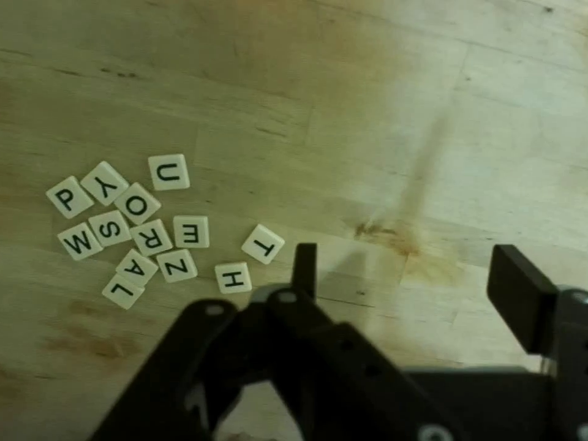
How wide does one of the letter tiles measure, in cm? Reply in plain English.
2.0 cm, roughly.
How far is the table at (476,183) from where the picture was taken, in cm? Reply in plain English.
The table sits about 24.9 cm away.
